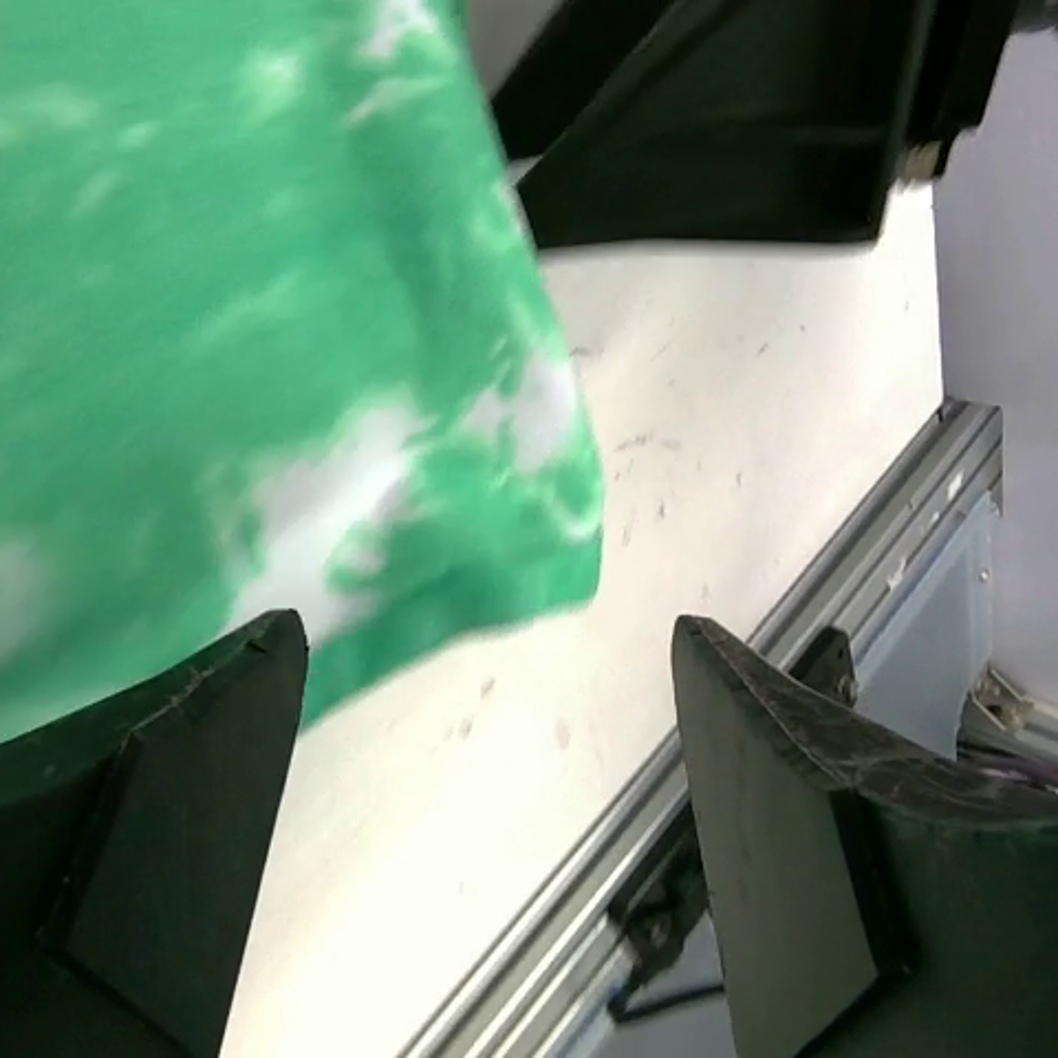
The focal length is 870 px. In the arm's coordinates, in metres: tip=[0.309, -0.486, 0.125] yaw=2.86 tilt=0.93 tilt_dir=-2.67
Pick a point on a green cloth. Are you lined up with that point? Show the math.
Green cloth: at (197, 353)
Where the gripper would land if it went straight down: (313, 559)
Offset right in the image ≈ -0.021 m
Offset up in the image ≈ 0.045 m
Image right, in the arm's axes = (cos(yaw), sin(yaw)) = (cos(2.86), sin(2.86)) = (-0.961, 0.278)
Image up, in the arm's axes = (-sin(yaw), cos(yaw)) = (-0.278, -0.961)
Move = offset right × image right + offset up × image up = -0.021 × (-0.961, 0.278) + 0.045 × (-0.278, -0.961) = (0.008, -0.049) m
New position = tip + move = (0.309, -0.486) + (0.008, -0.049) = (0.317, -0.535) m
Distance to move = √(0.008² + (-0.049)²) = 0.050 m
Lined up (within 0.02 m)? 0.050 ≥ 0.02, so no
